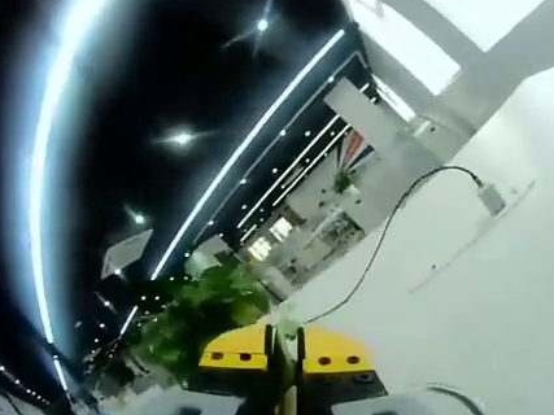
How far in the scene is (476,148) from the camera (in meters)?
0.685

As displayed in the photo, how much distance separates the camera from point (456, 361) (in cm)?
21.2

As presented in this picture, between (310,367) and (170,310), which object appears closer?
(310,367)

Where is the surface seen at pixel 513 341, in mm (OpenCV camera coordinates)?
(215, 129, 161)

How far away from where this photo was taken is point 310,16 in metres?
2.873

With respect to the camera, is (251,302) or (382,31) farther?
(382,31)

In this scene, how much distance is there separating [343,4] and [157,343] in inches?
162.51

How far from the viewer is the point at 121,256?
151.91 inches

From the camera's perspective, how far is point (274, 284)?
15.314 ft

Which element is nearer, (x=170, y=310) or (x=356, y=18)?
(x=170, y=310)

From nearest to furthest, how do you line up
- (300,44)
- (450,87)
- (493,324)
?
1. (493,324)
2. (450,87)
3. (300,44)

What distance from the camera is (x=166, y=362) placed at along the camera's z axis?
464 mm

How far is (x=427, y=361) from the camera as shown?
25.2cm

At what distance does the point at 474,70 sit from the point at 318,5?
2.134 metres

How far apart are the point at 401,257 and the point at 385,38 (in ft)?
11.731

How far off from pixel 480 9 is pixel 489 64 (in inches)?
22.21

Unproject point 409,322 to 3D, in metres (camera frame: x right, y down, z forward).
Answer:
(0.197, 0.177, 0.356)

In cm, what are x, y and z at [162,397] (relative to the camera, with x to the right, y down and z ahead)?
(-3.2, 5.1, 5.7)

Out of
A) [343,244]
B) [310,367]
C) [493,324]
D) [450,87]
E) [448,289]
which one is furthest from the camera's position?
[343,244]

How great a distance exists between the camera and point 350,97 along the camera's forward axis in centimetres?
498.0

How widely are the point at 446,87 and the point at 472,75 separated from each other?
0.860 m

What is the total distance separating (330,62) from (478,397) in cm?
497.6

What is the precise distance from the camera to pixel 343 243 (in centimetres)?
450.6
